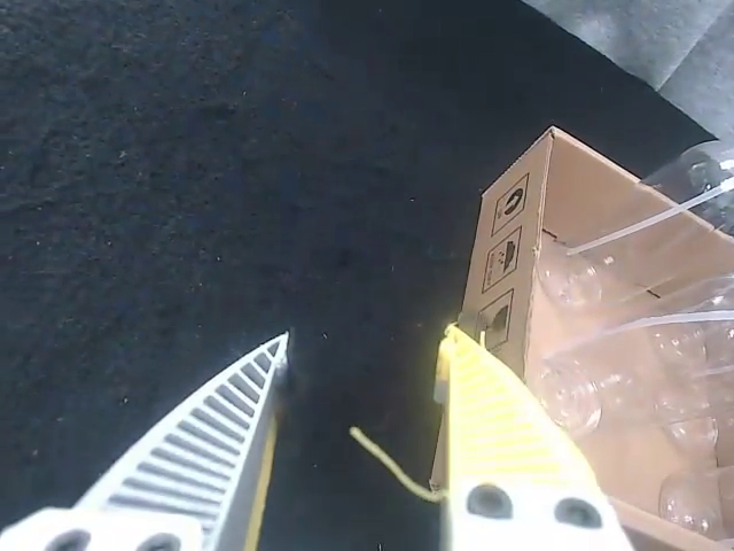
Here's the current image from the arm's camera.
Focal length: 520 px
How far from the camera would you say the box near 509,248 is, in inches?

About 8 in.

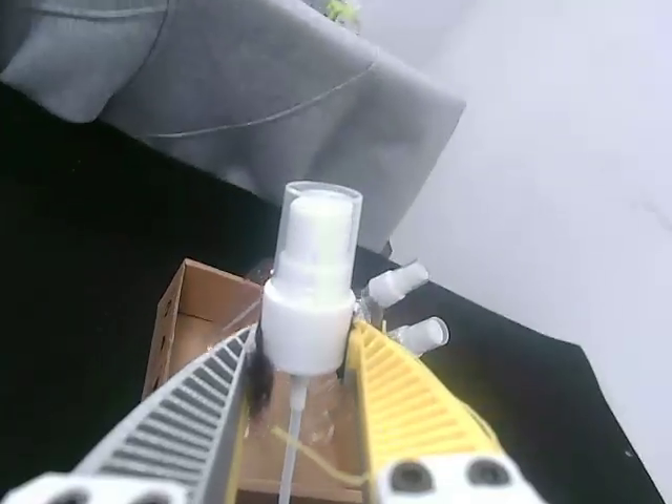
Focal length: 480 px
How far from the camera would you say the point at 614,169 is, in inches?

About 32 in.

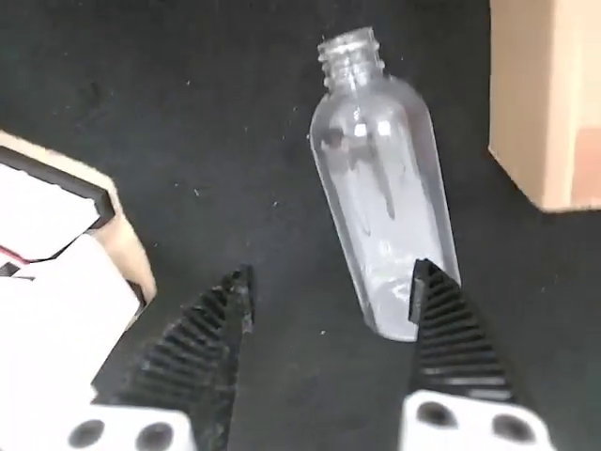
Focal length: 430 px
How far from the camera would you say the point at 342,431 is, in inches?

About 10 in.

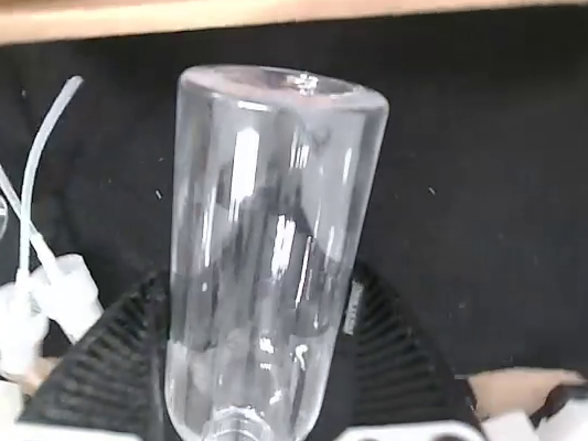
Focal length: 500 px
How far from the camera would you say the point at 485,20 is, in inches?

About 6 in.

